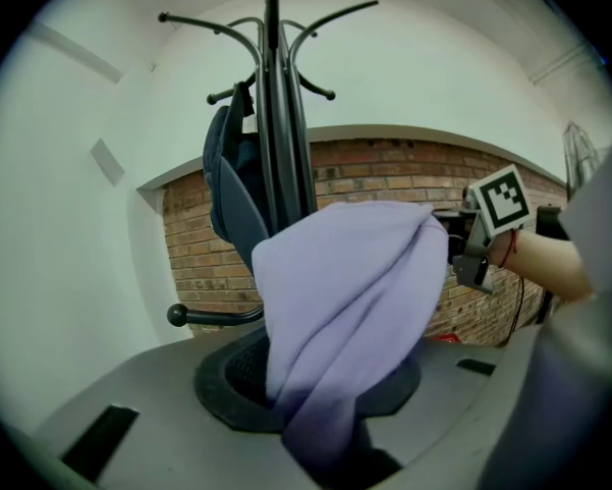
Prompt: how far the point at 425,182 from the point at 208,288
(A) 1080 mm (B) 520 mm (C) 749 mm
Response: (A)

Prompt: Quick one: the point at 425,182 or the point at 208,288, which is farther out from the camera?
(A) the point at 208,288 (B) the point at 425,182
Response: (A)

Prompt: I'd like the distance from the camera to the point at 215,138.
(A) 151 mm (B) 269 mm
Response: (A)

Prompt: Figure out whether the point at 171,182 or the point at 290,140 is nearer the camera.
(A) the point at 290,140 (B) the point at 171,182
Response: (A)

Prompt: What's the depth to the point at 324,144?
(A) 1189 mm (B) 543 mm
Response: (B)

